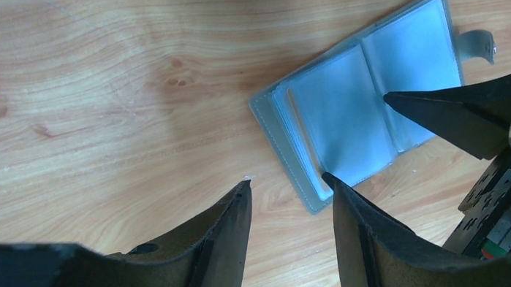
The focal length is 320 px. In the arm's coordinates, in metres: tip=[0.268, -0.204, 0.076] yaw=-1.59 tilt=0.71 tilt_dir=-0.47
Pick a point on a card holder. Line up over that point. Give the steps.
Card holder: at (337, 133)
Where the gripper would land: (255, 151)
Offset right in the picture ≈ 0.060 m
Offset up in the picture ≈ 0.009 m
Picture right, in the arm's axes = (cos(yaw), sin(yaw)) = (cos(-1.59), sin(-1.59)) = (-0.019, -1.000)
Picture up, in the arm's axes = (-sin(yaw), cos(yaw)) = (1.000, -0.019)
Move = offset right · picture right + offset up · picture up = 0.060 · (-0.019, -1.000) + 0.009 · (1.000, -0.019) = (0.008, -0.060) m
Target = tip + move = (0.268, -0.204) + (0.008, -0.060) = (0.276, -0.264) m
Length of the move = √(0.008² + (-0.060)²) = 0.061 m
Lined up already (within 0.02 m)? 0.061 ≥ 0.02, so no
